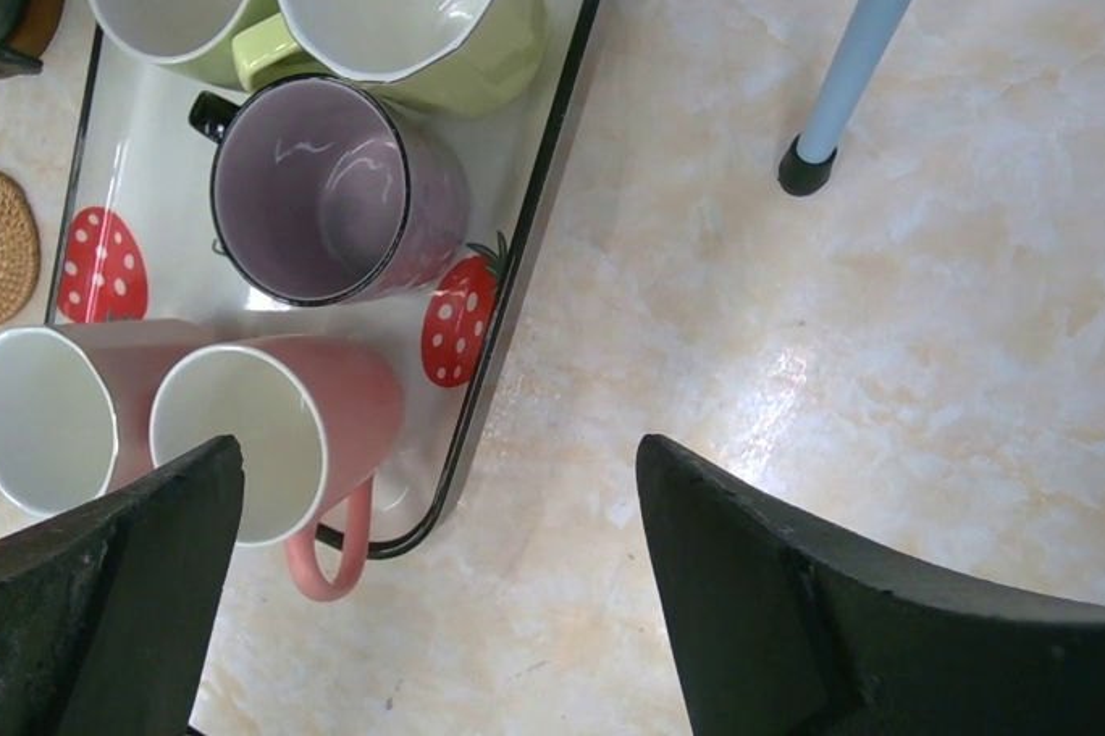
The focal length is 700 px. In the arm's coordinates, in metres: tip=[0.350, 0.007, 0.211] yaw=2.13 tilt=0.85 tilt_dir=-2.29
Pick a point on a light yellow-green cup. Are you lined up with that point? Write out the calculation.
Light yellow-green cup: pixel (425, 29)
Going straight down, the gripper lands at: (570, 371)
Gap right in the picture ≈ -0.068 m
Gap up in the picture ≈ 0.159 m
Picture right, in the arm's axes = (cos(yaw), sin(yaw)) = (cos(2.13), sin(2.13)) = (-0.531, 0.848)
Picture up, in the arm's axes = (-sin(yaw), cos(yaw)) = (-0.848, -0.531)
Move = gap right × picture right + gap up × picture up = -0.068 × (-0.531, 0.848) + 0.159 × (-0.848, -0.531) = (-0.099, -0.142) m
New position = tip + move = (0.350, 0.007) + (-0.099, -0.142) = (0.251, -0.135) m
Length of the move = √((-0.099)² + (-0.142)²) = 0.173 m
Lined up (within 0.02 m)? 0.173 ≥ 0.02, so no
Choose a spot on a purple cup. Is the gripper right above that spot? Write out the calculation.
Purple cup: pixel (340, 202)
Going straight down, the gripper lands at: (570, 371)
Gap right in the picture ≈ -0.115 m
Gap up in the picture ≈ 0.082 m
Picture right, in the arm's axes = (cos(yaw), sin(yaw)) = (cos(2.13), sin(2.13)) = (-0.531, 0.848)
Picture up, in the arm's axes = (-sin(yaw), cos(yaw)) = (-0.848, -0.531)
Move = gap right × picture right + gap up × picture up = -0.115 × (-0.531, 0.848) + 0.082 × (-0.848, -0.531) = (-0.008, -0.141) m
New position = tip + move = (0.350, 0.007) + (-0.008, -0.141) = (0.342, -0.134) m
Length of the move = √((-0.008)² + (-0.141)²) = 0.141 m
Lined up (within 0.02 m)? 0.141 ≥ 0.02, so no
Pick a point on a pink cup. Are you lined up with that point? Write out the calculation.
Pink cup: pixel (298, 393)
Going straight down, the gripper lands at: (570, 371)
Gap right in the picture ≈ -0.098 m
Gap up in the picture ≈ -0.005 m
Picture right, in the arm's axes = (cos(yaw), sin(yaw)) = (cos(2.13), sin(2.13)) = (-0.531, 0.848)
Picture up, in the arm's axes = (-sin(yaw), cos(yaw)) = (-0.848, -0.531)
Move = gap right × picture right + gap up × picture up = -0.098 × (-0.531, 0.848) + (-0.005) × (-0.848, -0.531) = (0.056, -0.080) m
New position = tip + move = (0.350, 0.007) + (0.056, -0.080) = (0.406, -0.073) m
Length of the move = √(0.056² + (-0.080)²) = 0.098 m
Lined up (within 0.02 m)? 0.098 ≥ 0.02, so no
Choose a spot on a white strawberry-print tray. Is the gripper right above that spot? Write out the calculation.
White strawberry-print tray: pixel (146, 268)
Going straight down, the gripper lands at: (570, 371)
Gap right in the picture ≈ -0.245 m
Gap up in the picture ≈ 0.051 m
Picture right, in the arm's axes = (cos(yaw), sin(yaw)) = (cos(2.13), sin(2.13)) = (-0.531, 0.848)
Picture up, in the arm's axes = (-sin(yaw), cos(yaw)) = (-0.848, -0.531)
Move = gap right × picture right + gap up × picture up = -0.245 × (-0.531, 0.848) + 0.051 × (-0.848, -0.531) = (0.087, -0.235) m
New position = tip + move = (0.350, 0.007) + (0.087, -0.235) = (0.437, -0.228) m
Length of the move = √(0.087² + (-0.235)²) = 0.251 m
Lined up (within 0.02 m)? 0.251 ≥ 0.02, so no
